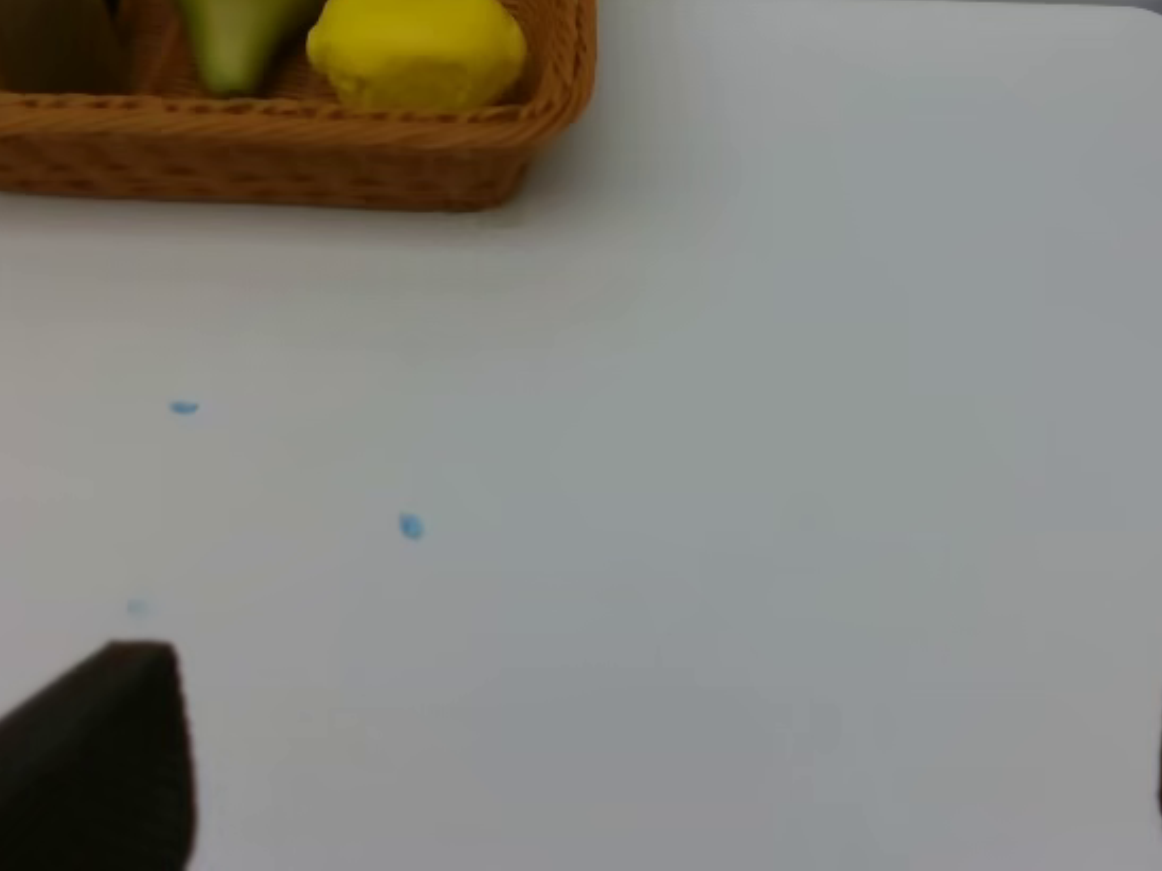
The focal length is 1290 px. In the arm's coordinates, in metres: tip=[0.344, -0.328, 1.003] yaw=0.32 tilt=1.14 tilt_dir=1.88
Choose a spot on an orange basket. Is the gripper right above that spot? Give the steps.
Orange basket: pixel (277, 158)
Spot straight below the gripper: below the picture
Gap right in the picture: about -0.125 m
Gap up in the picture: about 0.348 m
Picture right, in the arm's axes = (cos(yaw), sin(yaw)) = (cos(0.32), sin(0.32)) = (0.949, 0.315)
Picture up, in the arm's axes = (-sin(yaw), cos(yaw)) = (-0.315, 0.949)
Move = gap right * picture right + gap up * picture up = -0.125 * (0.949, 0.315) + 0.348 * (-0.315, 0.949) = (-0.228, 0.291) m
New position = tip + move = (0.344, -0.328) + (-0.228, 0.291) = (0.116, -0.037) m
Distance to move = sqrt((-0.228)^2 + 0.291^2) = 0.370 m
Lined up (within 0.02 m)? 0.370 >= 0.02, so no
